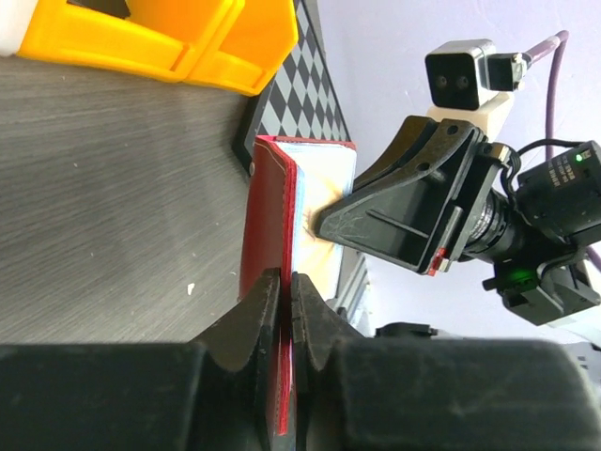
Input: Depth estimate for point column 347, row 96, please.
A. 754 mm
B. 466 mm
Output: A
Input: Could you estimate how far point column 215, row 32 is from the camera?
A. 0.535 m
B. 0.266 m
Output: B
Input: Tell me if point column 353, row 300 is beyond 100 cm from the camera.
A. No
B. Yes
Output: A
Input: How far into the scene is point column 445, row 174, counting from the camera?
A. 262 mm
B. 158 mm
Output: A
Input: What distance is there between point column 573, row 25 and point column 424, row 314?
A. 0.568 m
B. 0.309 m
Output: A
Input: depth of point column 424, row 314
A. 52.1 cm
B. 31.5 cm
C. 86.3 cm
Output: C
